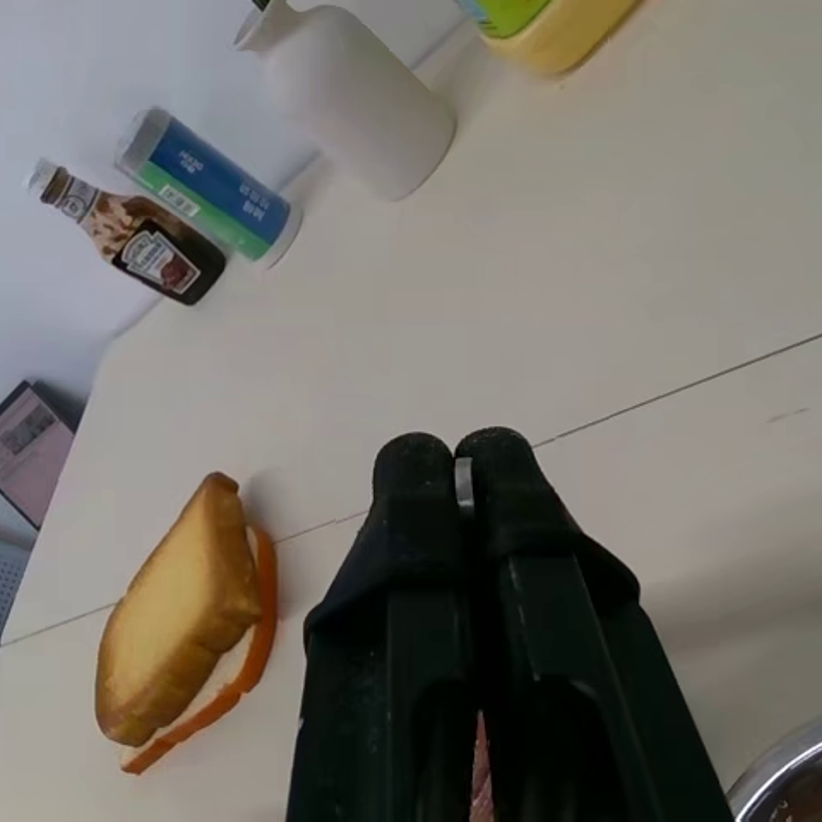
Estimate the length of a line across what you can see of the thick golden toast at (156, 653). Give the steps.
Real size: about 13.5 cm
Edges: (102, 730), (245, 529)
Size in the image = sqrt((245 - 102)^2 + (730 - 529)^2) = 247 px
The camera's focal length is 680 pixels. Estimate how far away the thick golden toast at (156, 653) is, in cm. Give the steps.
Distance from the camera = focal length * real size / size in the image = 680 * 13.5 / 247 = 37.2 cm
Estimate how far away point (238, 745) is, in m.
0.328
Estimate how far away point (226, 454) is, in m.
0.484
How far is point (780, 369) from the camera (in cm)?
21.4
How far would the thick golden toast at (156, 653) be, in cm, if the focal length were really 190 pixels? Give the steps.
Distance from the camera = focal length * real size / size in the image = 190 * 13.5 / 247 = 10.4 cm
